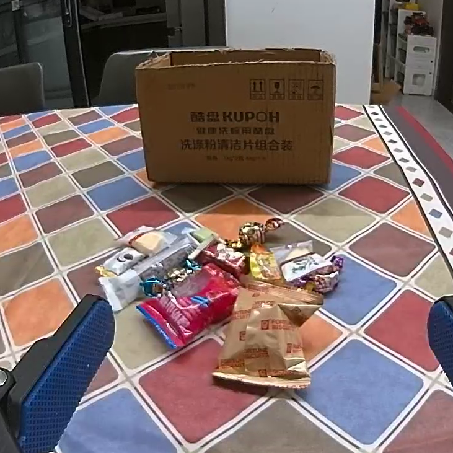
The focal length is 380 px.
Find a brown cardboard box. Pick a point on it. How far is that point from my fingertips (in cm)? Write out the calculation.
Where the fingertips would meet: at (274, 288), depth ≈ 12.9 cm
Brown cardboard box: at (222, 116), depth ≈ 42.7 cm
Forward = object depth - fingertip depth = 42.7 - 12.9 = 29.8 cm
Right of the fingertips ≈ -5.7 cm
Down from the fingertips ≈ -11.3 cm
Total distance = sqrt(forward^2 + right^2 + down^2) = sqrt(29.8^2 + (-5.7)^2 + (-11.3)^2) = 32.4 cm
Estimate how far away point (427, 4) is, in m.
3.340
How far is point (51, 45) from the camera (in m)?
1.562
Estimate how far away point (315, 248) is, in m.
0.366
